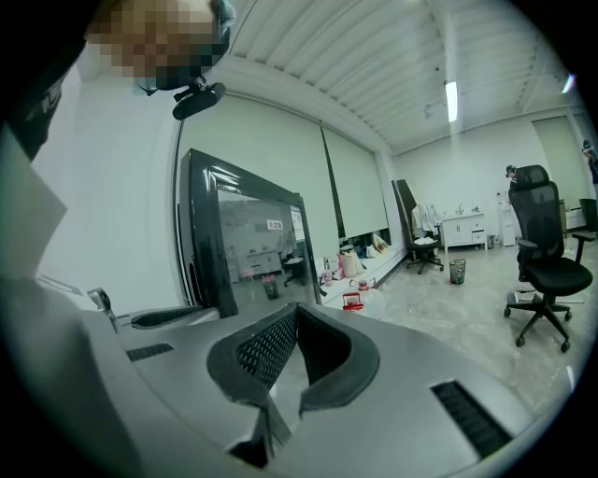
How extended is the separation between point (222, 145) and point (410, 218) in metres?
3.521

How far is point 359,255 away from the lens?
223.1cm

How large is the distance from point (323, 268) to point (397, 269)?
1.776 m

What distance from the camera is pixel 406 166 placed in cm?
293.9

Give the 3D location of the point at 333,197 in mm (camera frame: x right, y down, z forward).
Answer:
(461, -530, 1860)

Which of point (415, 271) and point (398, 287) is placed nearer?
point (398, 287)

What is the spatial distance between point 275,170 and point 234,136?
0.531 m

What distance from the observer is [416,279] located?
5.642ft

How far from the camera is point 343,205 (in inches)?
77.60

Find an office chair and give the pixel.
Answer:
(546,272)

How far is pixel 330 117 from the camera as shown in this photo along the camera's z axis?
1.934m

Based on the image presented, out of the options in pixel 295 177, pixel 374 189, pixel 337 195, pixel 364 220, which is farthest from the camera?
pixel 374 189

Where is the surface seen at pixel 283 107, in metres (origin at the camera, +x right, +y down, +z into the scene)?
(-0.216, -1.767, 1.538)

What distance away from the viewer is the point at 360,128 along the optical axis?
2346mm

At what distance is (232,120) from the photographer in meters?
1.134

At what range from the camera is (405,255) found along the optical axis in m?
2.715

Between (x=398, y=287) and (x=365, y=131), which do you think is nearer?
(x=398, y=287)

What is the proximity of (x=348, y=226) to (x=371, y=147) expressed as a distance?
2.395 m
